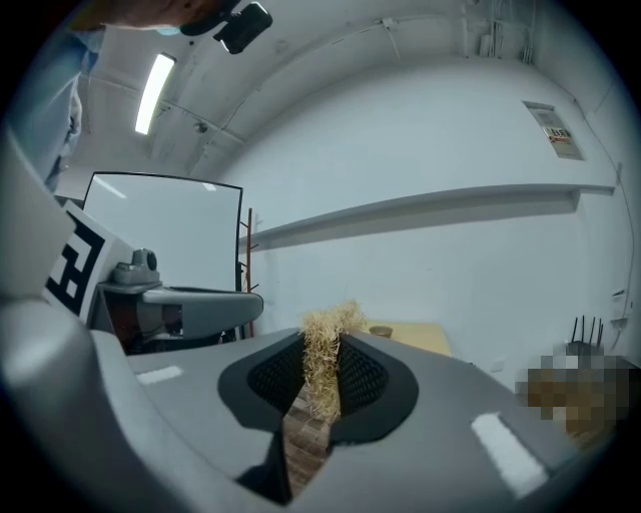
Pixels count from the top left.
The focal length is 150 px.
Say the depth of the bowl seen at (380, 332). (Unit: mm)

627

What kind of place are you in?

I'm indoors, in a room with plain white walls.

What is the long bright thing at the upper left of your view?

A ceiling light.

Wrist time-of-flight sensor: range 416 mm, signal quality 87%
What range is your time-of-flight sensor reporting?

The time-of-flight sensor is reporting a range of 416 mm.

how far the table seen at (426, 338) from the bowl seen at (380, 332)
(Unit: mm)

220

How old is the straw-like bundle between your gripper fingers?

I can't tell its age from a photo.

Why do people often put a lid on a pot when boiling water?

A lid traps heat and steam, so the water boils sooner.

